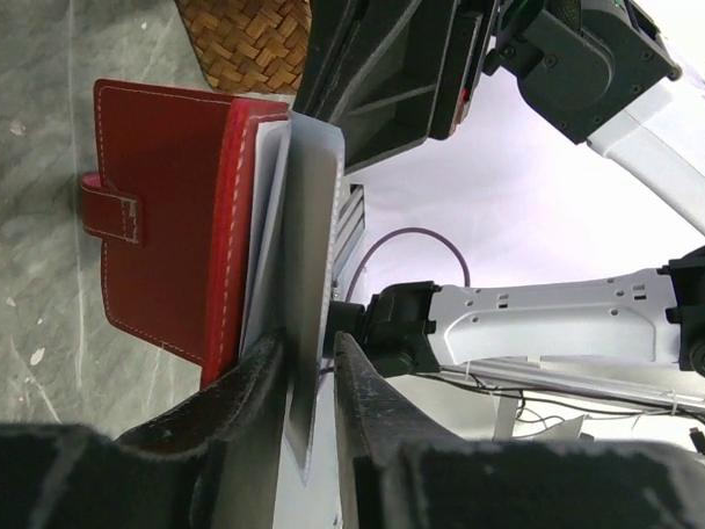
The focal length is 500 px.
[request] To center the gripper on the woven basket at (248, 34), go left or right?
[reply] left
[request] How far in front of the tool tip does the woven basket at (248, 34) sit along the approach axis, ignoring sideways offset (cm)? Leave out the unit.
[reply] 20.6
